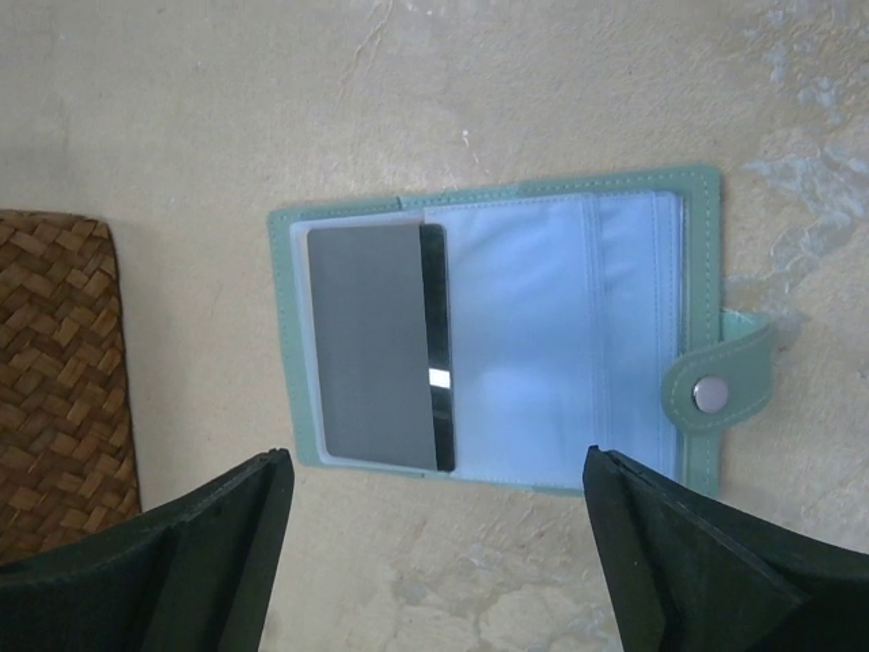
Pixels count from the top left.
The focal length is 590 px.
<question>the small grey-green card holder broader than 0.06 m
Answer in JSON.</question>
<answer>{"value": true}</answer>
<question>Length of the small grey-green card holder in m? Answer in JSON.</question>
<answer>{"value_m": 0.178}</answer>
